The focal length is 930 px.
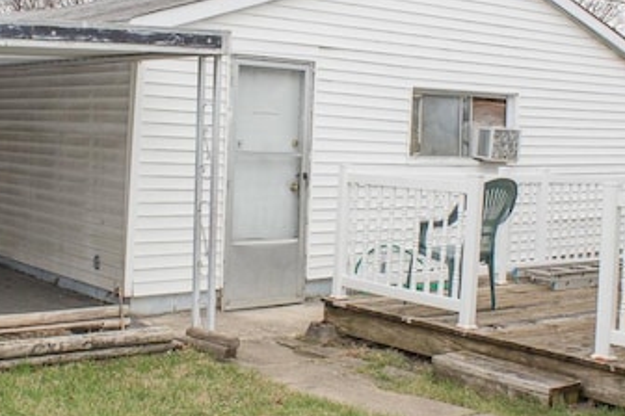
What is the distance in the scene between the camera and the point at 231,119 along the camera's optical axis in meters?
7.95

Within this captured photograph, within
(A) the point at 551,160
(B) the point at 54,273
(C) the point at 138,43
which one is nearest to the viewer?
(C) the point at 138,43

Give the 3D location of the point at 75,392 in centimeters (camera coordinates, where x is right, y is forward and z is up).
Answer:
(-134, 527, -104)

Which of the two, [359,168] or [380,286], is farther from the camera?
[359,168]

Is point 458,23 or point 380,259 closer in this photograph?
point 380,259

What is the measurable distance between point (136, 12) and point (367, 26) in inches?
92.2

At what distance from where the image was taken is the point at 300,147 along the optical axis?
27.9 ft

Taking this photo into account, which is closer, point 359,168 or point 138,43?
point 138,43

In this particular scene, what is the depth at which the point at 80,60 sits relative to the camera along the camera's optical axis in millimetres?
7762

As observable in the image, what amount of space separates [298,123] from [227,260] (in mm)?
1431

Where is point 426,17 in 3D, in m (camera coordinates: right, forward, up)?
(1.16, 9.43, 1.94)

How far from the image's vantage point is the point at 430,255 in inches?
297

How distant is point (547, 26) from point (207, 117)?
15.2ft

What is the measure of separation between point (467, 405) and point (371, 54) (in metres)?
4.45

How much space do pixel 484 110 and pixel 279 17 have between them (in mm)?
2928

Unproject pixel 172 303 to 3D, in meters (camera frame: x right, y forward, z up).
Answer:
(-1.20, 7.96, -0.81)

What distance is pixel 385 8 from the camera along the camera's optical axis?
9.07 meters

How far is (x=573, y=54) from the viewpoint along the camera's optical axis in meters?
10.9

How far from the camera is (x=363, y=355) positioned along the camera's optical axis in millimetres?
6612

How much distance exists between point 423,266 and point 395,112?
2181 mm

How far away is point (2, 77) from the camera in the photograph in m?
9.94

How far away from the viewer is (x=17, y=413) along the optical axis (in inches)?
191

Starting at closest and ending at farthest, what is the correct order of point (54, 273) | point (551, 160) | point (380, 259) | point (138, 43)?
point (138, 43), point (380, 259), point (54, 273), point (551, 160)
